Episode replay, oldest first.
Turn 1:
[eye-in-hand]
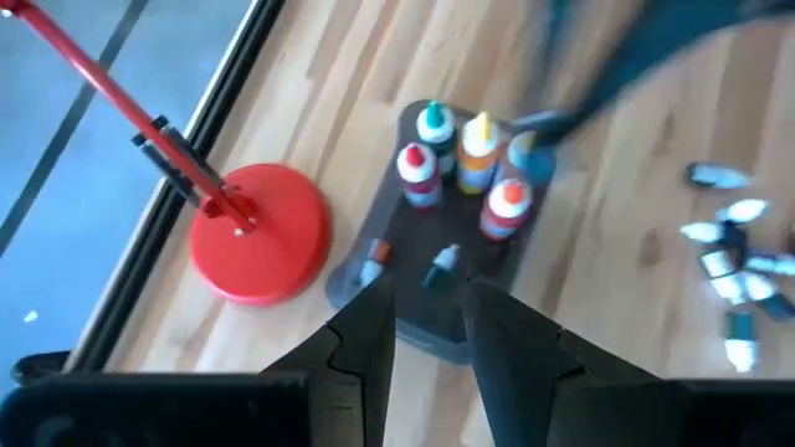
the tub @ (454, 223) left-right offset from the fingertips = right 1.7 inches
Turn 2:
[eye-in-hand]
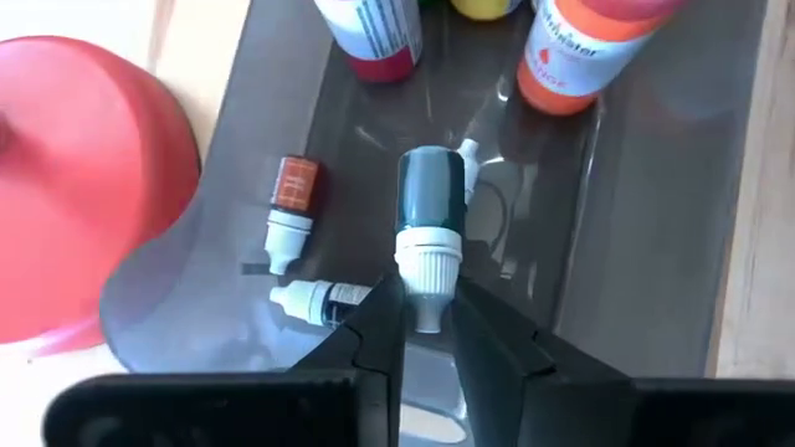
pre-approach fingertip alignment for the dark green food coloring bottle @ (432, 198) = left 0.1 inches; up 1.1 inches
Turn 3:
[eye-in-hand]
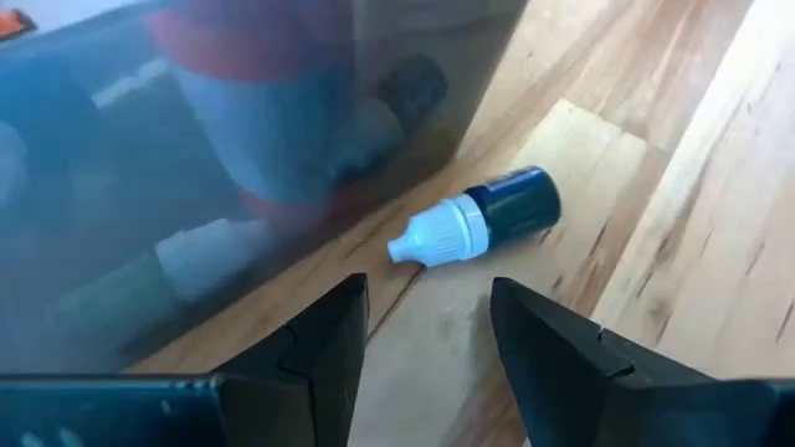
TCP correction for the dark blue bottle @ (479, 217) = right 0.4 inches; up 0.8 inches
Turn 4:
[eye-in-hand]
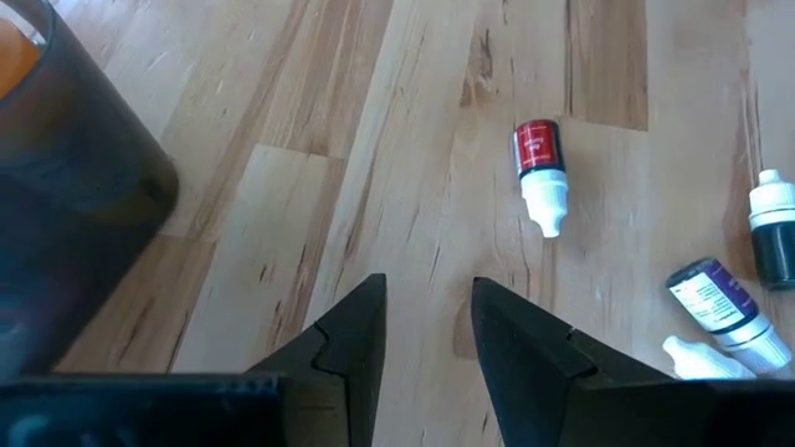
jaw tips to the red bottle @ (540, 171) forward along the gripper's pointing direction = 2.6 inches
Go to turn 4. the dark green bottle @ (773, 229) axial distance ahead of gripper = 1.9 inches
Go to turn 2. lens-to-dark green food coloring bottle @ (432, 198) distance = 4.1 inches
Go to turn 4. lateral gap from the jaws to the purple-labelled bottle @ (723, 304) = right 4.1 inches
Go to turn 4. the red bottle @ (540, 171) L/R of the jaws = right
